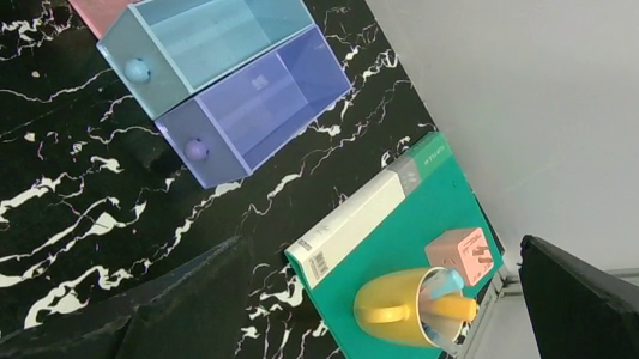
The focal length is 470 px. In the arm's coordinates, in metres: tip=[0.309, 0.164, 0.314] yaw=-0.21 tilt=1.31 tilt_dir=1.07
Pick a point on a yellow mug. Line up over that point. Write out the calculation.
Yellow mug: at (403, 309)
Spot straight below the gripper: (94, 299)
Error right in the picture: about 0.239 m
Error up in the picture: about -0.002 m
Picture right, in the arm's axes = (cos(yaw), sin(yaw)) = (cos(-0.21), sin(-0.21)) = (0.978, -0.208)
Picture up, in the arm's axes = (-sin(yaw), cos(yaw)) = (0.208, 0.978)
Move = error right * picture right + error up * picture up = 0.239 * (0.978, -0.208) + (-0.002) * (0.208, 0.978) = (0.233, -0.052) m
Target = tip + move = (0.309, 0.164) + (0.233, -0.052) = (0.542, 0.112) m
Length of the move = sqrt(0.233^2 + (-0.052)^2) = 0.239 m
Lined up to begin with (within 0.02 m)? 0.239 >= 0.02, so no
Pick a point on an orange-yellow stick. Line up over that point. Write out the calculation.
Orange-yellow stick: at (458, 308)
Spot straight below the gripper: (94, 299)
Error right in the picture: about 0.311 m
Error up in the picture: about 0.001 m
Picture right, in the arm's axes = (cos(yaw), sin(yaw)) = (cos(-0.21), sin(-0.21)) = (0.978, -0.208)
Picture up, in the arm's axes = (-sin(yaw), cos(yaw)) = (0.208, 0.978)
Move = error right * picture right + error up * picture up = 0.311 * (0.978, -0.208) + 0.001 * (0.208, 0.978) = (0.304, -0.064) m
Target = tip + move = (0.309, 0.164) + (0.304, -0.064) = (0.613, 0.100) m
Length of the move = sqrt(0.304^2 + (-0.064)^2) = 0.311 m
Lined up to begin with (within 0.02 m)? 0.311 >= 0.02, so no
